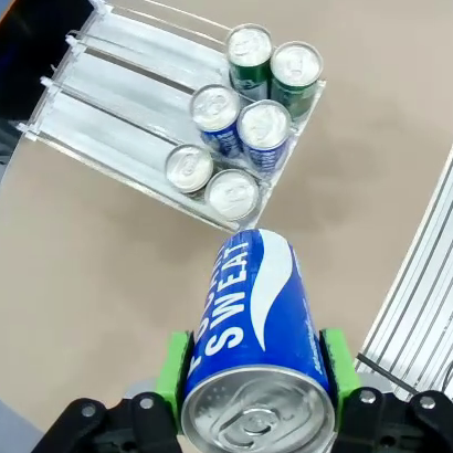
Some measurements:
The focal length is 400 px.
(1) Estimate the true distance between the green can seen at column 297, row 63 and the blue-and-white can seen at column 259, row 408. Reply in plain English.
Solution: The vector from the green can seen at column 297, row 63 to the blue-and-white can seen at column 259, row 408 has a length of 354 mm.
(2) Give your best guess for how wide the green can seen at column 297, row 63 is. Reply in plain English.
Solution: A grasp on the green can seen at column 297, row 63 requires a jaw opening of about 45 mm.
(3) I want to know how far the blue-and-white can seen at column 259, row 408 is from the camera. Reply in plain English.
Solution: Seen from the camera, the blue-and-white can seen at column 259, row 408 lies at a depth of 112 mm.
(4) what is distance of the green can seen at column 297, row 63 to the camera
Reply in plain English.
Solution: The green can seen at column 297, row 63 appears at a camera distance of 385 mm.
